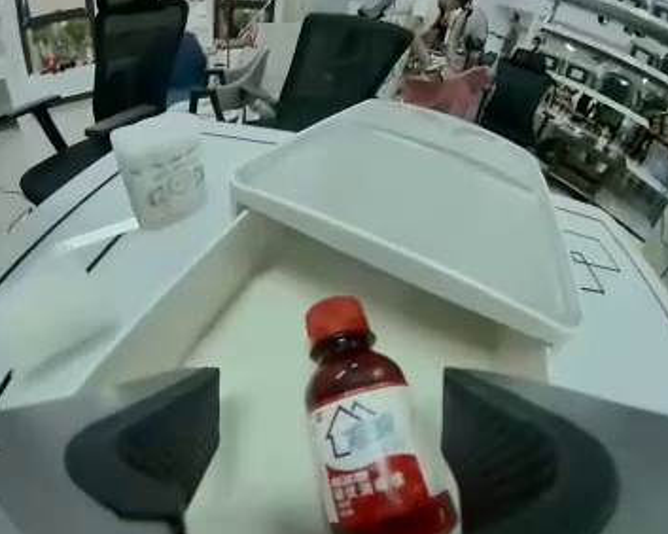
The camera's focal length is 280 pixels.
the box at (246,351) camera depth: 6.0 inches.
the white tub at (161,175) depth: 7.8 inches.
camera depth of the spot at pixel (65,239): 7.8 inches.
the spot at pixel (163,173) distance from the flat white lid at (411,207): 7.4 inches.
